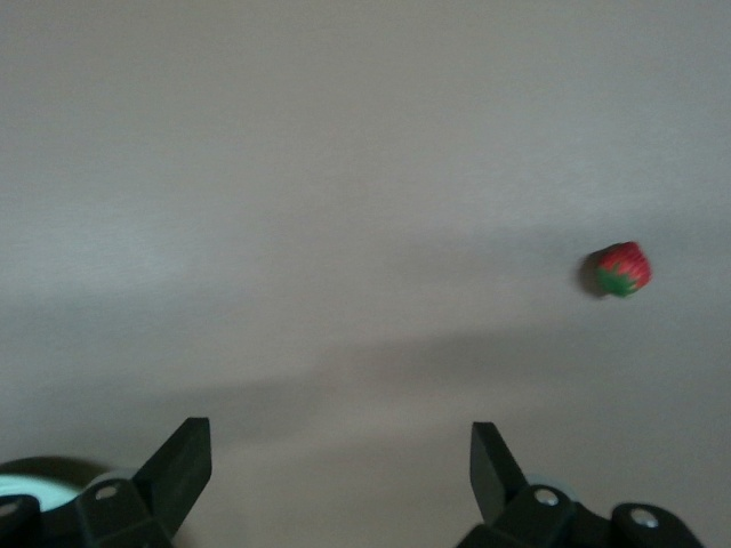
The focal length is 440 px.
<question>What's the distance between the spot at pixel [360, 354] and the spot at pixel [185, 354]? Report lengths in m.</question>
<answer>That's roughly 0.115 m.</answer>
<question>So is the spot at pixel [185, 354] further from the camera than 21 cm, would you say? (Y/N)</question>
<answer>Y.</answer>
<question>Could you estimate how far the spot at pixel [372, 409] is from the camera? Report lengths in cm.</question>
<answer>About 29.8 cm.</answer>
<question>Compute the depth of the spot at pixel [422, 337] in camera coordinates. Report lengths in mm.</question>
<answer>Close to 297 mm.</answer>
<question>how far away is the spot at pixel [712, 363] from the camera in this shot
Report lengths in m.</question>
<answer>0.310 m, roughly.</answer>
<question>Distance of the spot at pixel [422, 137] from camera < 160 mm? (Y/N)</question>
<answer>N.</answer>
